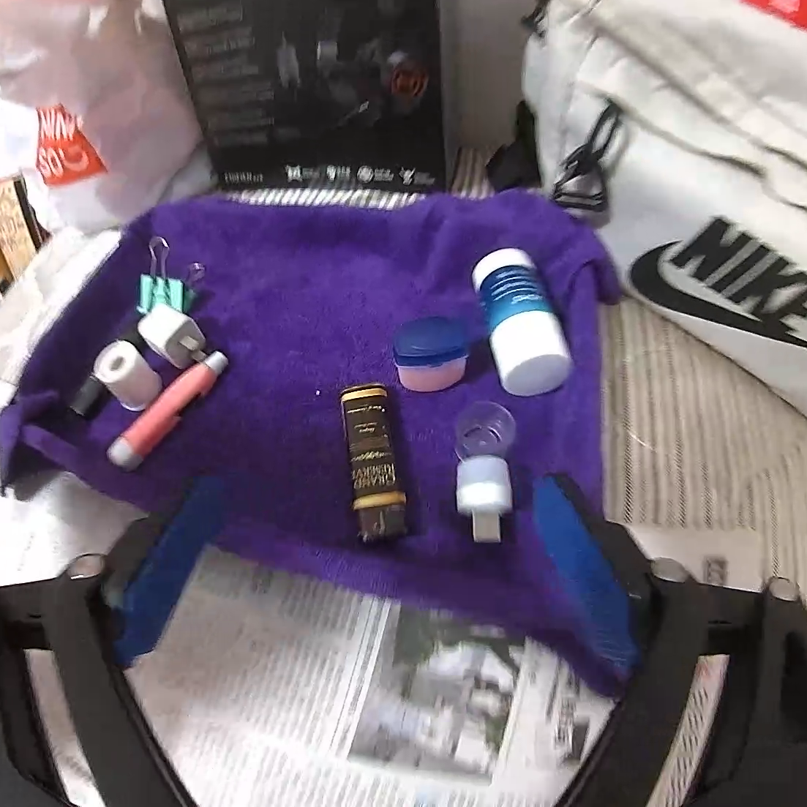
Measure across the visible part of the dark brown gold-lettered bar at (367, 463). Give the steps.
Real span ≈ 2.2 cm
Edges: (349, 467), (397, 459)
Apparent span = √((397 - 349)² + (467 - 459)²) = 49 px
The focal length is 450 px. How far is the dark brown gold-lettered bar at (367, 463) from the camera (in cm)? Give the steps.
Distance = focal length × real span / apparent span = 450 × 2.2 / 49 = 20.2 cm
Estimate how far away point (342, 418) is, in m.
0.225
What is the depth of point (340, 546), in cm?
18.5
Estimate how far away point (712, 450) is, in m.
0.189
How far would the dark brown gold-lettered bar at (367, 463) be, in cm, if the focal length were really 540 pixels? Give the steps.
Distance = focal length × real span / apparent span = 540 × 2.2 / 49 = 24.2 cm
